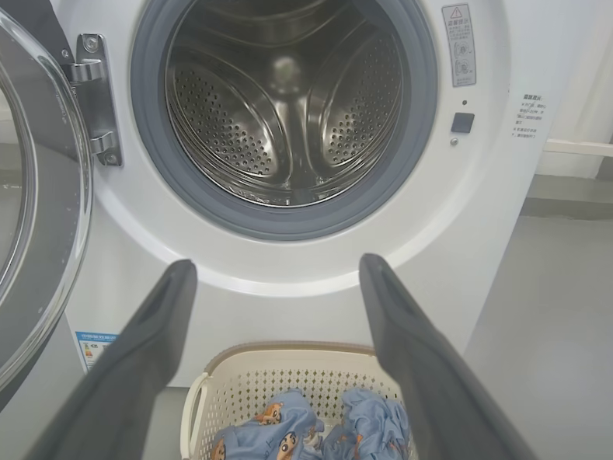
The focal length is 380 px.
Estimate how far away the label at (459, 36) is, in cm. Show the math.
Physical size ~ 8.2 cm
Edges: (455, 5), (467, 85)
Size in the image = sqrt((467 - 455)**2 + (85 - 5)**2) = 81 px
Distance from the camera = focal length * physical size / size in the image = 380 * 8.2 / 81 = 38.5 cm
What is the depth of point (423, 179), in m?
0.47
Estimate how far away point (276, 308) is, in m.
0.54
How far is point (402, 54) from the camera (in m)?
0.40
